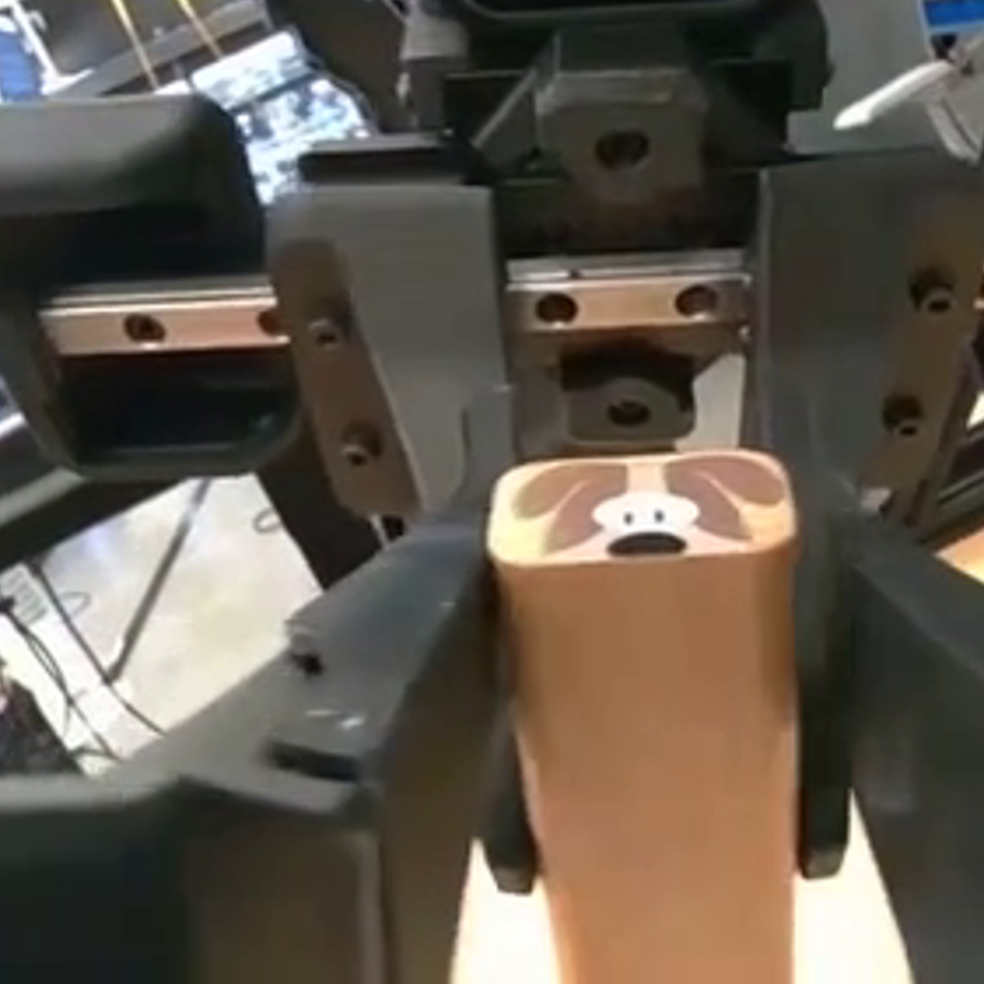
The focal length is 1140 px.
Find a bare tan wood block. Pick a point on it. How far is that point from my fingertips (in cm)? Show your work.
Where the fingertips would meet: pixel (685, 563), depth ≈ 11.0 cm
Bare tan wood block: pixel (646, 544), depth ≈ 9.1 cm
Forward = object depth - fingertip depth = 9.1 - 11.0 = -1.9 cm
Right of the fingertips ≈ -0.5 cm
Down from the fingertips ≈ -0.5 cm
Total distance = √(forward² + right² + down²) = √((-1.9)² + (-0.5)² + (-0.5)²) = 2.0 cm
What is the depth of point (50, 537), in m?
1.086
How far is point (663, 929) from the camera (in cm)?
10.7
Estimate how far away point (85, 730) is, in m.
2.748
